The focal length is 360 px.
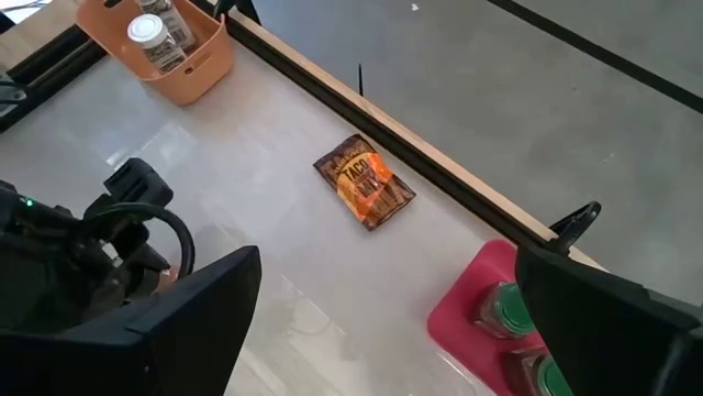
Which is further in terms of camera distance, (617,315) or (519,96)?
(519,96)

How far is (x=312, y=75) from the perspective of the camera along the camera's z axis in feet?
1.724

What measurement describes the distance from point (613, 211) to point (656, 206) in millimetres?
162

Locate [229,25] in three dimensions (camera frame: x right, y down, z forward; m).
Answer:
(-0.210, -0.280, 0.576)

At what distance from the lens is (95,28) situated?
51.6cm

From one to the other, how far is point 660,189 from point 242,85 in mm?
1544

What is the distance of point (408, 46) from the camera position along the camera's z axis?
1632mm

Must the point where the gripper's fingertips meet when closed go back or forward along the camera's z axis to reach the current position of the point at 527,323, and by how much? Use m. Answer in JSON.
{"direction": "forward", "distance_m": 0.192}

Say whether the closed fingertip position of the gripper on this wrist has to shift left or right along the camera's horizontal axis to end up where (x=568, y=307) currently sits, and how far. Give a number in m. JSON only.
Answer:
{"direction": "right", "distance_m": 0.039}

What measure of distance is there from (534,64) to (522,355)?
1566 mm

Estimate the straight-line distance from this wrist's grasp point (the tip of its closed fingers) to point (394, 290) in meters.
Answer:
0.329

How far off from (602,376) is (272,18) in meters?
1.961

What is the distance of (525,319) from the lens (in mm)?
302

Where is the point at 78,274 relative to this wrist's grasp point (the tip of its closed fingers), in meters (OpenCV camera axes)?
(-0.198, 0.033, 0.127)

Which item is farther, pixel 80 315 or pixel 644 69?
pixel 644 69

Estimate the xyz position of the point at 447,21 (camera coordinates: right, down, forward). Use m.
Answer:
(0.423, -0.831, 1.672)

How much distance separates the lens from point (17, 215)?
0.225 metres

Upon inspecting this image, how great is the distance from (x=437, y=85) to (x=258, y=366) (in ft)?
4.624

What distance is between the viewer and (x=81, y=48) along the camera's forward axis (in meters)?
0.576

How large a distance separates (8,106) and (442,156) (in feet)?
2.128

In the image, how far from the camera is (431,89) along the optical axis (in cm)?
154.2

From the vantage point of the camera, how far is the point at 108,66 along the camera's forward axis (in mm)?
574

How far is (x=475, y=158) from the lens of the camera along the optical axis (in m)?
1.414

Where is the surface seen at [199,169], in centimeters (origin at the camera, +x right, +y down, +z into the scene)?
(-22.2, -3.9, 49.6)

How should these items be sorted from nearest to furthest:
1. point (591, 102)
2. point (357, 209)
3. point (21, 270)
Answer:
point (21, 270) < point (357, 209) < point (591, 102)

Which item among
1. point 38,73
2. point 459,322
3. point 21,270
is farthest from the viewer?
point 38,73

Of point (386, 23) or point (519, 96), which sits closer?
point (519, 96)
